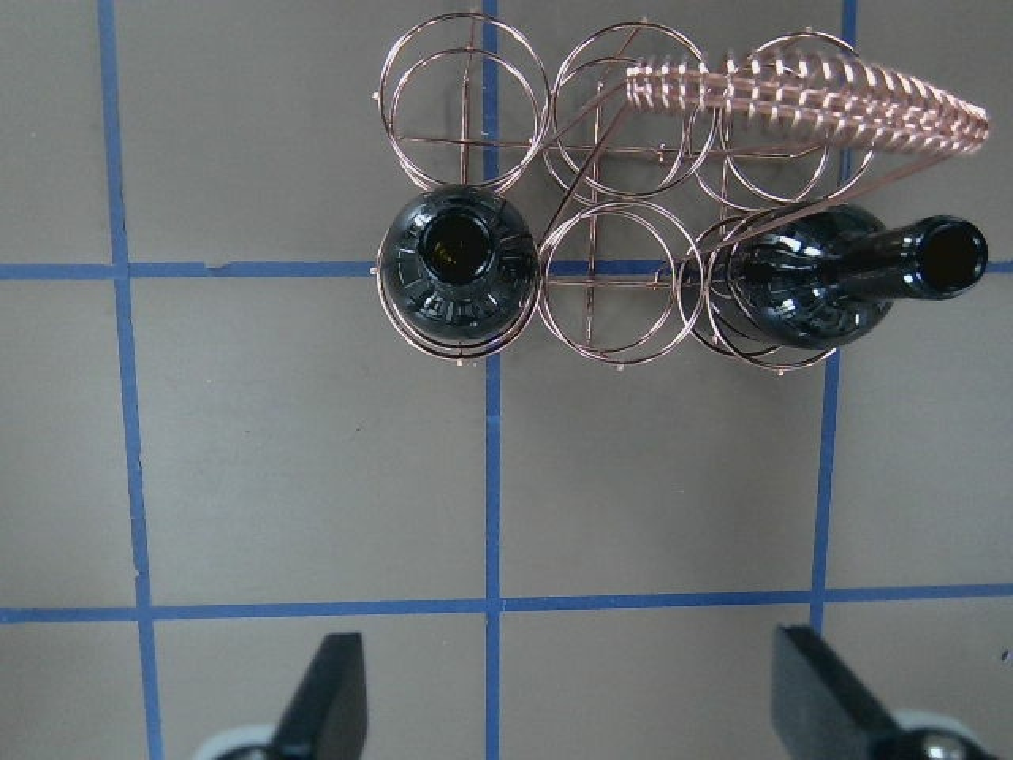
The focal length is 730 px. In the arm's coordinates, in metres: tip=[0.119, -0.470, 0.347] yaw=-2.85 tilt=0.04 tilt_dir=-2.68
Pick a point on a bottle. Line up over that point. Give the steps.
Bottle: pixel (459, 260)
Where the gripper would land: (509, 420)
Offset right in the image ≈ -0.025 m
Offset up in the image ≈ 0.091 m
Image right, in the arm's axes = (cos(yaw), sin(yaw)) = (cos(-2.85), sin(-2.85)) = (-0.958, -0.287)
Image up, in the arm's axes = (-sin(yaw), cos(yaw)) = (0.287, -0.958)
Move = offset right · image right + offset up · image up = -0.025 · (-0.958, -0.287) + 0.091 · (0.287, -0.958) = (0.050, -0.080) m
Target = tip + move = (0.119, -0.470) + (0.050, -0.080) = (0.169, -0.550) m
Length of the move = √(0.050² + (-0.080)²) = 0.094 m
Lined up already (within 0.02 m)? 0.094 ≥ 0.02, so no
